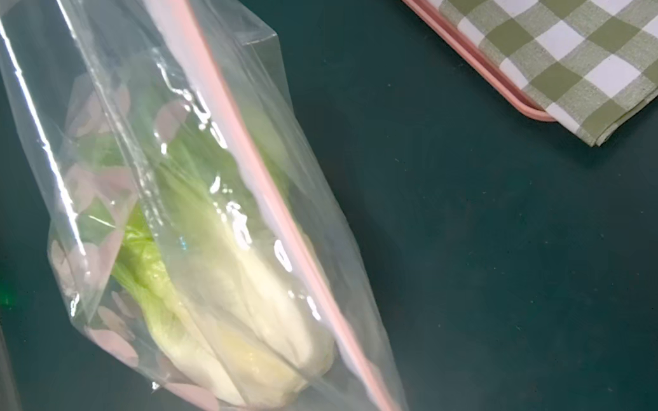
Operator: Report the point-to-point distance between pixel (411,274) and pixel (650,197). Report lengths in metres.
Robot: 0.158
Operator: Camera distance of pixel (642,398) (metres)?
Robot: 0.198
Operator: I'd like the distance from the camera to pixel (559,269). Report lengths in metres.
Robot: 0.242
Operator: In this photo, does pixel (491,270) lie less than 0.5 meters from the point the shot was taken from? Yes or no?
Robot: Yes.
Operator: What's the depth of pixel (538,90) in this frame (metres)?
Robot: 0.277
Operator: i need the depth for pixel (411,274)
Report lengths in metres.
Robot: 0.278
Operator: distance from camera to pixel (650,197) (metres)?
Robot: 0.236
